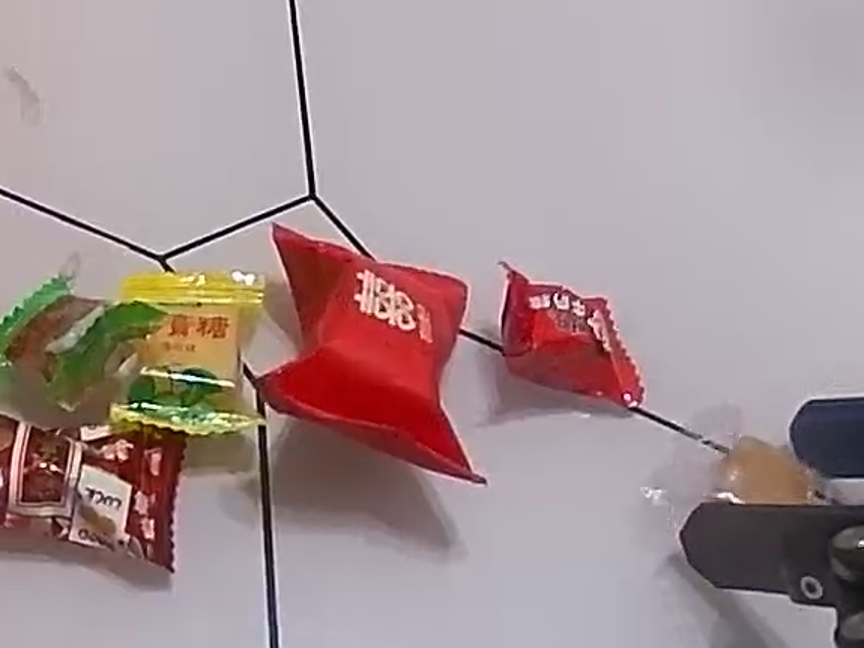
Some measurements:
When handing tools across in bottom-to-top image order, which of the small red candy at 562,336 or the dark red bar passes over first? The dark red bar.
Suppose something hits the dark red bar on the side next to the small red candy at 562,336. Does the dark red bar move left or right in the image? Left.
Moving leftward in the image from the small red candy at 562,336, is the gripper heading toward or away from the dark red bar? Toward.
Sweeping upward from the bottom border of the picture, would the small red candy at 562,336 be reached before the dark red bar? No.
